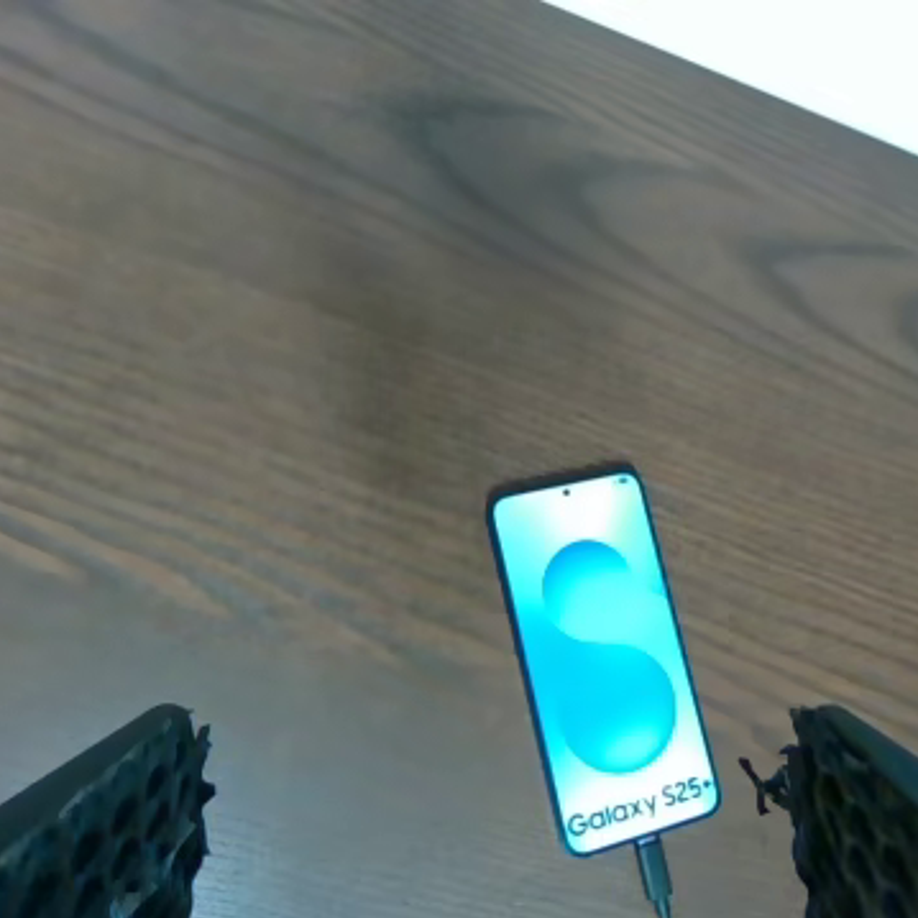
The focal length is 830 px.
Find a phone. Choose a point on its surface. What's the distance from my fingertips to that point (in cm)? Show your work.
Where the fingertips would meet: pixel (482, 755), depth ≈ 9.5 cm
Phone: pixel (627, 765), depth ≈ 35.8 cm
Ahead = object depth − fingertip depth = 35.8 − 9.5 = 26.3 cm
Right of the fingertips ≈ 6.0 cm
Down from the fingertips ≈ 9.7 cm
Straight-line distance = √(ahead² + right² + down²) = √(26.3² + 6.0² + 9.7²) = 28.7 cm
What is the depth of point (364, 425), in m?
0.371
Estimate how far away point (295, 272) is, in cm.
37.9
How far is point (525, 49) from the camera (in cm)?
43.4
